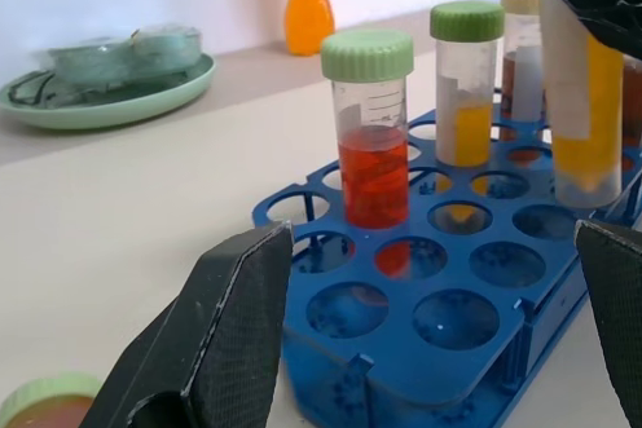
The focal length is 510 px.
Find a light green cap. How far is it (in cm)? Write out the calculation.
Location: (462, 21)
Edges: (430, 21), (504, 21)
Size in the image = 504 - 430 = 74 px
Real size ≈ 3.3 cm
Depth = focal length · real size / size in the image = 510 · 3.3 / 74 = 22.7 cm
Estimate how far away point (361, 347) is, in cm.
15.5
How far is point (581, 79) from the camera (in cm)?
18.8
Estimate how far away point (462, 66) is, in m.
0.232
